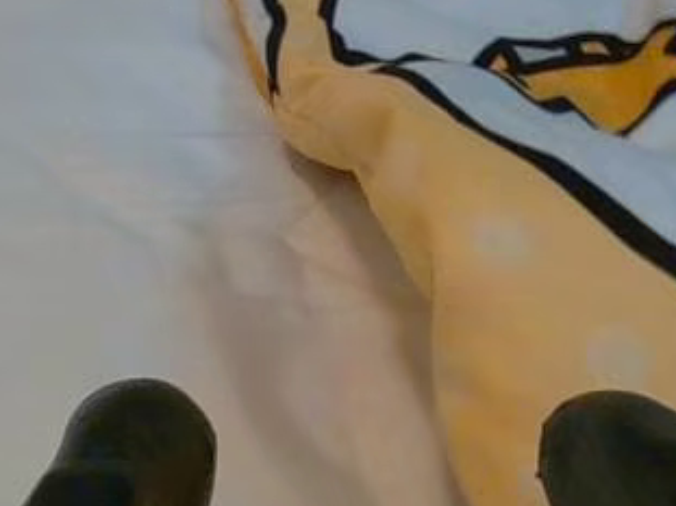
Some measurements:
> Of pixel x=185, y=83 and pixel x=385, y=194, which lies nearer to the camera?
pixel x=385, y=194
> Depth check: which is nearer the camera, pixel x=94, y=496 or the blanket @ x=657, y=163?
pixel x=94, y=496
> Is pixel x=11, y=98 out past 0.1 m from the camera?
Yes
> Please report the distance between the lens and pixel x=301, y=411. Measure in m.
0.207
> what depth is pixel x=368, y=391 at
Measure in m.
0.208
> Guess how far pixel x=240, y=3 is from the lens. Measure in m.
0.308
